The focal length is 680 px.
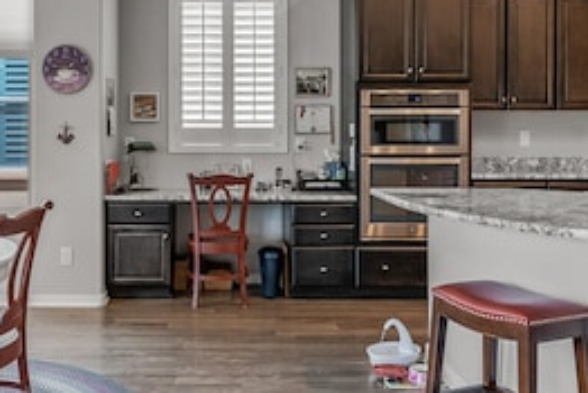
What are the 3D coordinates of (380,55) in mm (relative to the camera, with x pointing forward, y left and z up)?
(5129, -635, 1075)

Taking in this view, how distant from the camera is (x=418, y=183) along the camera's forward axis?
5.23m

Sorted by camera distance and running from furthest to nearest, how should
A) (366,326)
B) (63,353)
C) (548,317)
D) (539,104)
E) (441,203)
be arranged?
(539,104)
(366,326)
(63,353)
(441,203)
(548,317)

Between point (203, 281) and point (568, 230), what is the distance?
3.13 metres

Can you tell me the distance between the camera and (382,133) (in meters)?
5.20

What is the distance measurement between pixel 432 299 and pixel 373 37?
264cm

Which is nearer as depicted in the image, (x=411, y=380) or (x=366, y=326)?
(x=411, y=380)

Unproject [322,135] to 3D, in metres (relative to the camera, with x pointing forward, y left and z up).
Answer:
(5.78, -0.22, 0.52)

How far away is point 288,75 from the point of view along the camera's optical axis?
5.72 metres

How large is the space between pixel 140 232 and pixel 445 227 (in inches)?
97.6

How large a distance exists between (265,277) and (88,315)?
1365 mm

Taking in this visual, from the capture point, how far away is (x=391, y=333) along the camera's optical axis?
4.53 m

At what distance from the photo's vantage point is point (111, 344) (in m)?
4.05

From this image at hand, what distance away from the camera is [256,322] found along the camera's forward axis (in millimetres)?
4623

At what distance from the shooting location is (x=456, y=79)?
5.23 m

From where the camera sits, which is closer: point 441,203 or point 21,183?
point 441,203

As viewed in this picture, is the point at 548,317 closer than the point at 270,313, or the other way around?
the point at 548,317

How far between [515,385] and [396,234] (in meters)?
2.31

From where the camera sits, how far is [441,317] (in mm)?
2826

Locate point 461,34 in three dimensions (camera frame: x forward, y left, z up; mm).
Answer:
(5196, -1247, 1234)

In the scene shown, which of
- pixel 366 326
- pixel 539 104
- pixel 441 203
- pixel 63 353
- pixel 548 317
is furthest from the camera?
pixel 539 104

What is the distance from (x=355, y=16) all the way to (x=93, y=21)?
1963 millimetres

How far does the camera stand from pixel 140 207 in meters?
4.99
